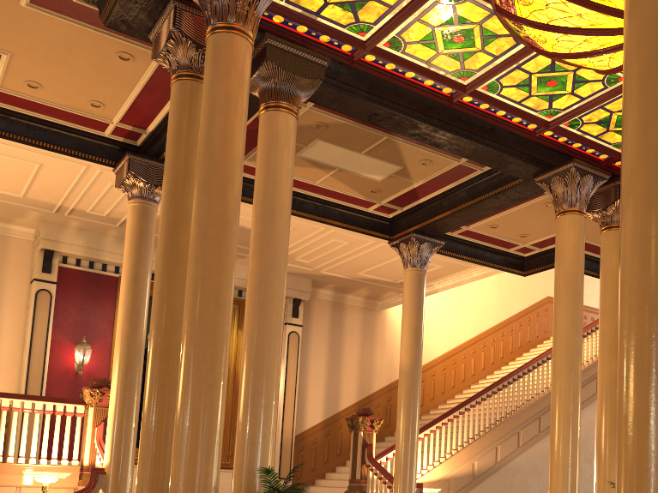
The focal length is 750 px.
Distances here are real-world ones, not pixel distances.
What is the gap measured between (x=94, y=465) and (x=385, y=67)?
6168mm

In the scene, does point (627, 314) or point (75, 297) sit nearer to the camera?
point (627, 314)

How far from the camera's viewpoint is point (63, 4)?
7577 mm

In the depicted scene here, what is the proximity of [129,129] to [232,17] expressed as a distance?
3.95 metres

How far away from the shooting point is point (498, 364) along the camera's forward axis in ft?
62.2

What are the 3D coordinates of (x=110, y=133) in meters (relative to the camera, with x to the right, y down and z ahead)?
(-2.70, -1.33, 9.94)

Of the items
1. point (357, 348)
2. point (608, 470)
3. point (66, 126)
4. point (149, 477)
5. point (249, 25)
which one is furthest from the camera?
point (357, 348)

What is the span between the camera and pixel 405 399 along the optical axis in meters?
11.1

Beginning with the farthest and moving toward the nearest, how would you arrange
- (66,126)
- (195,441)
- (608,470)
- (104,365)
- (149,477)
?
1. (104,365)
2. (66,126)
3. (608,470)
4. (149,477)
5. (195,441)

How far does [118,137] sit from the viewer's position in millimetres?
10043

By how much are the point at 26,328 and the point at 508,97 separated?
30.7ft

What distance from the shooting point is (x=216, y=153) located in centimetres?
587

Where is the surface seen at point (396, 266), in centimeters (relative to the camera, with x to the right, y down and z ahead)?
(133, 39, 1481)

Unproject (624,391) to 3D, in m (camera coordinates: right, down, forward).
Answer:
(0.86, 0.41, 2.06)

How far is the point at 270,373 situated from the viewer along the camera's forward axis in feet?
21.3

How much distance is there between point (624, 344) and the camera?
211 centimetres

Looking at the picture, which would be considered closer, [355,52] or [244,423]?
[244,423]

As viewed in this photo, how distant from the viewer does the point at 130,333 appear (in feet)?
30.3

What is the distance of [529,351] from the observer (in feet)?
64.3

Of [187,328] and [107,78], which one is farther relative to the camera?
[107,78]

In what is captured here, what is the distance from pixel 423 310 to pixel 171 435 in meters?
6.30

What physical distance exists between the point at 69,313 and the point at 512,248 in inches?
312

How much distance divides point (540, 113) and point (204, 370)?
17.0 feet
